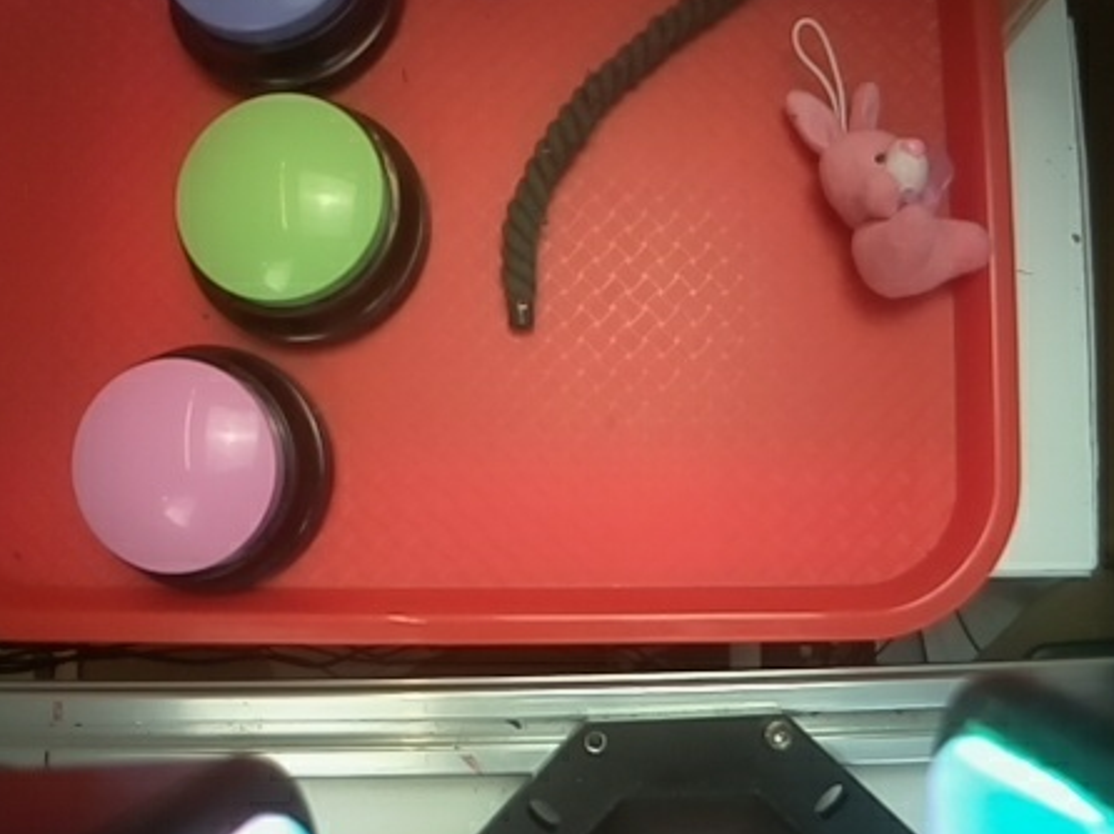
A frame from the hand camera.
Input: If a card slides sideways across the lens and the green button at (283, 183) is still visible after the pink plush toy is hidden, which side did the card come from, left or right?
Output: right
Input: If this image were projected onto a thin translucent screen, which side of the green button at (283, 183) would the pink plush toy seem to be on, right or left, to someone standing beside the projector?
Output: right
